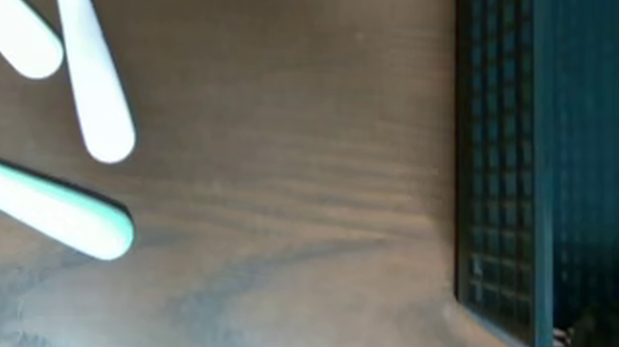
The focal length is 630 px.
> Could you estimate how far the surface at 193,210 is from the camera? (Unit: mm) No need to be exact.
283
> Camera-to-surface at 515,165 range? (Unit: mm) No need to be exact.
258
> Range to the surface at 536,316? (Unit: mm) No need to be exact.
236
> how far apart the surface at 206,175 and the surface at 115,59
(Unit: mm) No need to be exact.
67
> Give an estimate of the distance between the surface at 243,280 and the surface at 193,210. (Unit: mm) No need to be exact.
39
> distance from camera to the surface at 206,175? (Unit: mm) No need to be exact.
285
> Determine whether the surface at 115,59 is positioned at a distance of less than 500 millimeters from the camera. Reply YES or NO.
YES.
